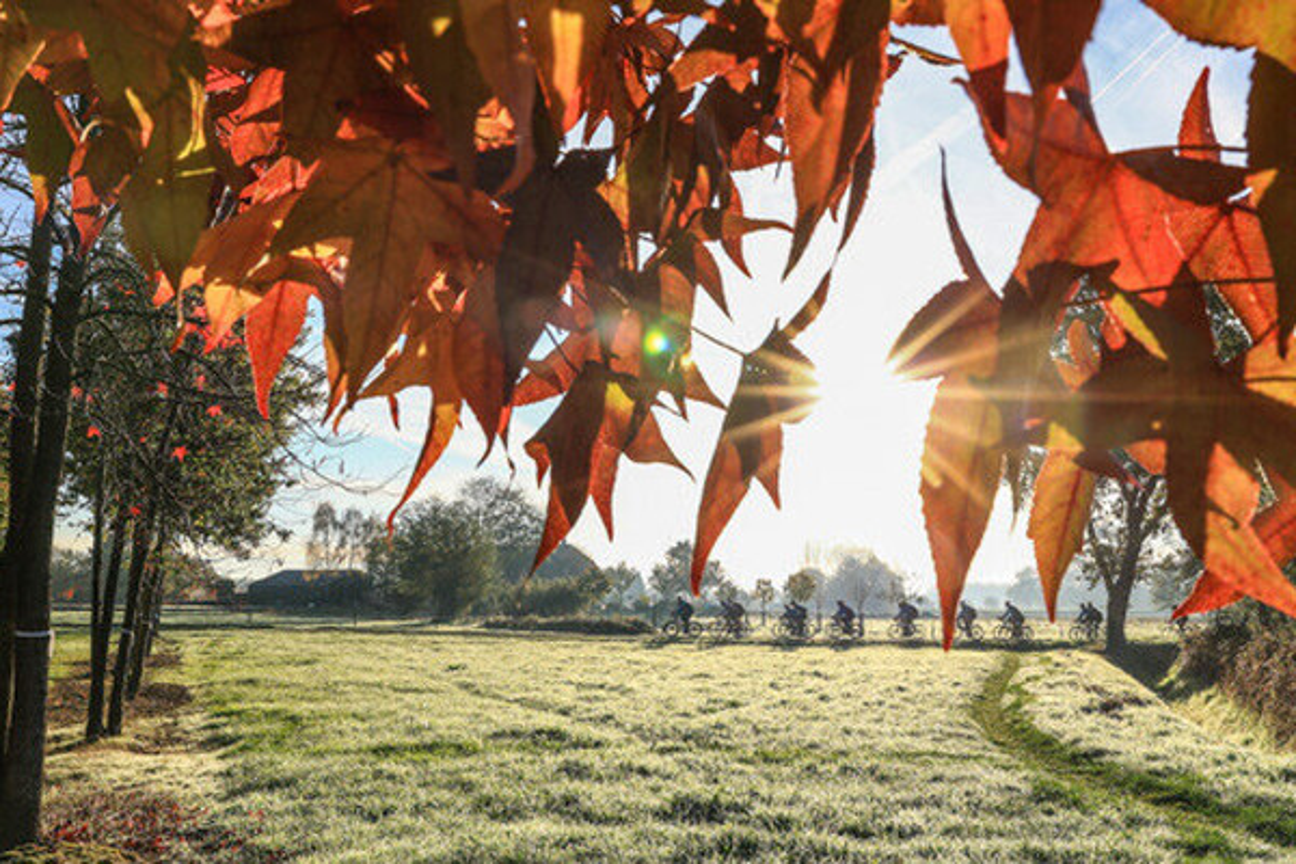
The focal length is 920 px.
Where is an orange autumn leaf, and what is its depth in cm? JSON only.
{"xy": [957, 484], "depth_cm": 32.2}
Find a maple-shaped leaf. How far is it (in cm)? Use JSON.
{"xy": [757, 428], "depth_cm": 32.8}
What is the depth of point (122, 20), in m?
0.32
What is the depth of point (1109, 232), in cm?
32.1
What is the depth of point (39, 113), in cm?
34.0
